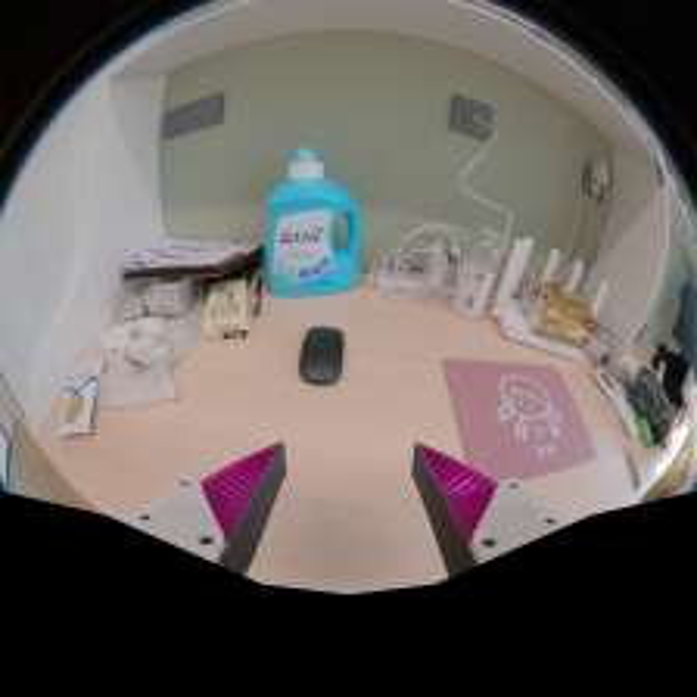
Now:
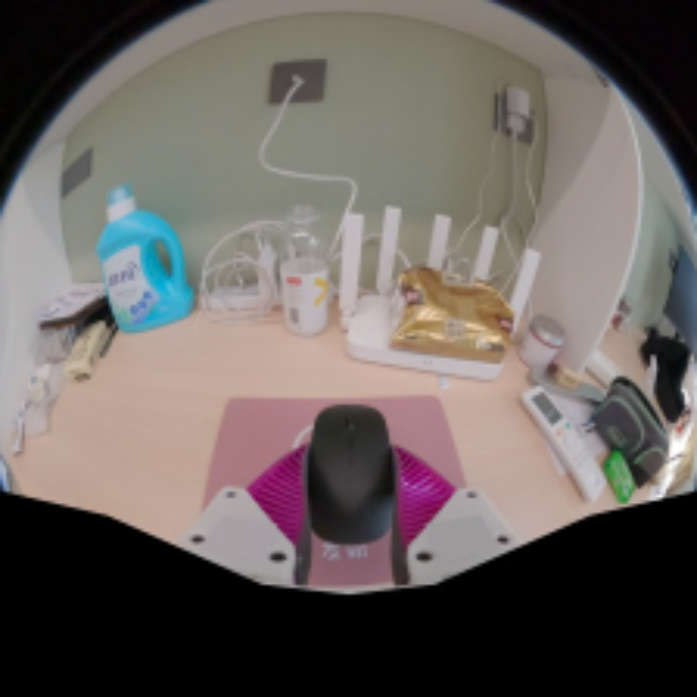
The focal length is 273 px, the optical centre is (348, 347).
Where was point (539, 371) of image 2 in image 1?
[598, 359]
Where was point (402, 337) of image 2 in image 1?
[542, 326]
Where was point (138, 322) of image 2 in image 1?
[303, 286]
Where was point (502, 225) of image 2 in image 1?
[577, 257]
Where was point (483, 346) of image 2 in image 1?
[579, 338]
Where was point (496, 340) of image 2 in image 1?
[585, 335]
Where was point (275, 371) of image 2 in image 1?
[462, 342]
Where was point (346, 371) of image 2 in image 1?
[505, 346]
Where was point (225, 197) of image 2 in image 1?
[401, 193]
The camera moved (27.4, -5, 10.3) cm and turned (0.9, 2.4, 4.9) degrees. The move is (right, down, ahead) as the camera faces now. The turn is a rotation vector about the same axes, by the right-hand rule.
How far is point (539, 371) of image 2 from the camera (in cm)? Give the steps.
Match in image 1: (598, 359)
Lens distortion: too large to triangulate
Depth by eye ≈ 34.4 cm
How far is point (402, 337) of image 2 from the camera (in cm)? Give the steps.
Match in image 1: (542, 326)
Lens distortion: too large to triangulate
Depth by eye ≈ 32.7 cm
